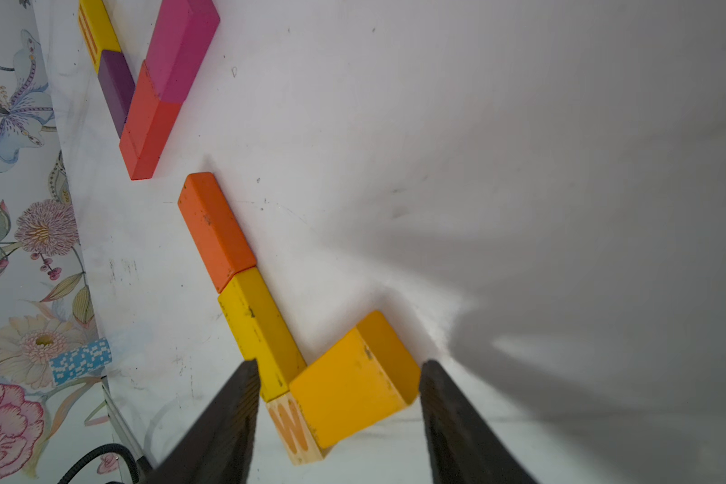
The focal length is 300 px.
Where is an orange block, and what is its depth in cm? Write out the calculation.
Location: (216, 229)
Endpoints: (188, 176), (235, 274)
Size in the image = sqrt((235 - 188)**2 + (274 - 176)**2) = 109 px
Actual size ~ 5.8 cm
Depth = focal length * actual size / size in the image = 300 * 5.8 / 109 = 16.0 cm
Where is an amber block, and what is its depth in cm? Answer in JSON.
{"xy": [350, 385], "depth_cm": 11.3}
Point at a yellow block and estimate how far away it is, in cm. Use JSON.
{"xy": [260, 328], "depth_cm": 14.8}
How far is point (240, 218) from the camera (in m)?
0.169
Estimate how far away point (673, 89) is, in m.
0.060
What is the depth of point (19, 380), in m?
0.499
